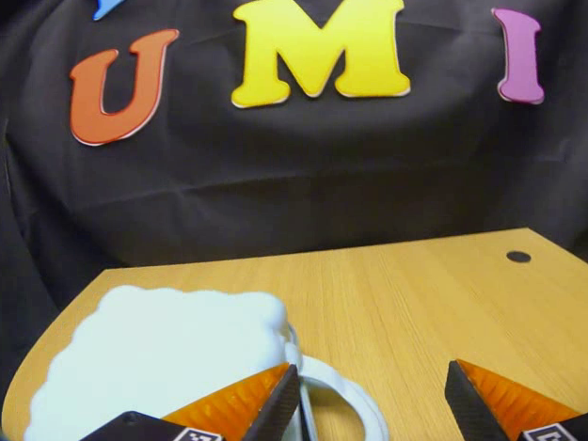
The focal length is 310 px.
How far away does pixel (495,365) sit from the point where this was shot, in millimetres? Roughly 225 mm from the viewpoint.
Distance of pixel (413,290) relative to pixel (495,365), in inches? I'd say 7.3 in.
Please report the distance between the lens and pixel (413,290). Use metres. 0.397 m or so.
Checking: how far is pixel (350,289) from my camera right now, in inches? Its depth is about 16.9 in.
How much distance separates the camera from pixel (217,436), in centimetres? About 6.9 cm.
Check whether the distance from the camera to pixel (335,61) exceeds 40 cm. yes
